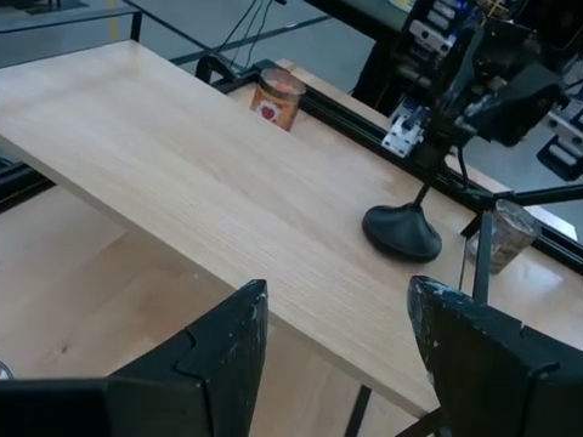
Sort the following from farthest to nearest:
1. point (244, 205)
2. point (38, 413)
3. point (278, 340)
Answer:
point (278, 340) > point (244, 205) > point (38, 413)

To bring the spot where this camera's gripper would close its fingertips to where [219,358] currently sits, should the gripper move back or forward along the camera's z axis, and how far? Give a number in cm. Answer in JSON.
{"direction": "back", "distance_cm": 4.4}

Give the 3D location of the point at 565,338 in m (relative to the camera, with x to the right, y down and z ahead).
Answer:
(0.394, 0.172, 0.551)

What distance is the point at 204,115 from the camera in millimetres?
363

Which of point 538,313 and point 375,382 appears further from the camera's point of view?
point 538,313

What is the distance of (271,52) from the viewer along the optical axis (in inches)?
109.73

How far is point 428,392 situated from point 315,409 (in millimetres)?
152

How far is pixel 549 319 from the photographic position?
0.57m

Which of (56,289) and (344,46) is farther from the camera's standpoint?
(344,46)

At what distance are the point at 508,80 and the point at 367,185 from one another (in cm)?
14.4

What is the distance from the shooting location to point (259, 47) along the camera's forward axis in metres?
2.80

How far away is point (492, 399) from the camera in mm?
68

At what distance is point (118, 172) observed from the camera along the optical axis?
275mm

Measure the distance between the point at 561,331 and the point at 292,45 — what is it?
9.492 ft

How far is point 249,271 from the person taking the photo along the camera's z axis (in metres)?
0.25

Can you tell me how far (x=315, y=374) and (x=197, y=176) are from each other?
221 mm

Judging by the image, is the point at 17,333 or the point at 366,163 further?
the point at 366,163

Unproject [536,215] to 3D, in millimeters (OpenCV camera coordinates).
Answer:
(496, -6, 782)

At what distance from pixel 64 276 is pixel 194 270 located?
0.627 ft

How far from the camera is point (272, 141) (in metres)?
0.37

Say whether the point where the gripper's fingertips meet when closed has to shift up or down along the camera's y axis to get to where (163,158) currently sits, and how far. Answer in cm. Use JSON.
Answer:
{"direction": "up", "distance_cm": 6.6}

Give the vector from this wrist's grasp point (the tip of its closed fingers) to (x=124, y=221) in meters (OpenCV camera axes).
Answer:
(-0.119, -0.018, 0.143)

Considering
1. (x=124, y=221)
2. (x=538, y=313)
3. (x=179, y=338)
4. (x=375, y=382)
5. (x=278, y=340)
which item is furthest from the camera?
(x=538, y=313)

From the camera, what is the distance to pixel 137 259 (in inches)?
15.94

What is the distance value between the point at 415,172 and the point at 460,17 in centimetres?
44.0

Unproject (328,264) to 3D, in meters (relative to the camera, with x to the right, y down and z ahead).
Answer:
(0.027, 0.033, 0.283)

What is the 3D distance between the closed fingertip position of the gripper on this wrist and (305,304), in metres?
0.14
